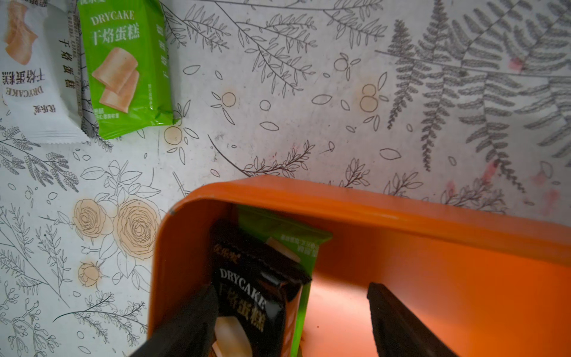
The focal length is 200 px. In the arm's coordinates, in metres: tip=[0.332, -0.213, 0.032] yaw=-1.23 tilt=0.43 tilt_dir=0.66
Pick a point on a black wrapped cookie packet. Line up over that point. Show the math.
Black wrapped cookie packet: at (247, 278)
Spot straight below the gripper: (288, 293)
Offset right in the image ≈ -0.016 m
Offset up in the image ≈ 0.011 m
Image right, in the arm's axes = (cos(yaw), sin(yaw)) = (cos(-1.23), sin(-1.23)) = (0.334, -0.942)
Image up, in the arm's axes = (-sin(yaw), cos(yaw)) = (0.942, 0.334)
Move = offset right × image right + offset up × image up = -0.016 × (0.334, -0.942) + 0.011 × (0.942, 0.334) = (0.005, 0.019) m
New position = tip + move = (0.332, -0.213) + (0.005, 0.019) = (0.337, -0.194) m
Distance to move = √(0.005² + 0.019²) = 0.01965 m
Lined up already (within 0.02 m)? 0.01965 < 0.02, so yes
